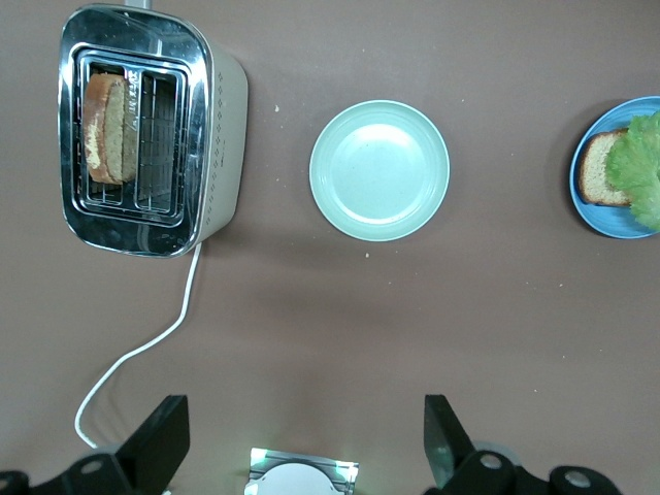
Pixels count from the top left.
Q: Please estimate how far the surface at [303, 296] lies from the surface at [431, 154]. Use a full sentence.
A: As the crow flies, the surface at [303, 296] to the surface at [431, 154] is 29 centimeters.
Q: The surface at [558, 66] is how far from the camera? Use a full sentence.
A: In camera coordinates, the surface at [558, 66] has a depth of 55 centimeters.
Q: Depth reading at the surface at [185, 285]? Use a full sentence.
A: The depth of the surface at [185, 285] is 64 centimeters.
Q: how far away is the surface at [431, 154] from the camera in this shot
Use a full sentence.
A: The surface at [431, 154] lies at roughly 57 centimeters from the camera.
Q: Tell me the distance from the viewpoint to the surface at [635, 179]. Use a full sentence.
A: The camera is separated from the surface at [635, 179] by 55 centimeters.
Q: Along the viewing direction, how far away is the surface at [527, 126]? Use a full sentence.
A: The z-distance from the camera to the surface at [527, 126] is 57 centimeters.
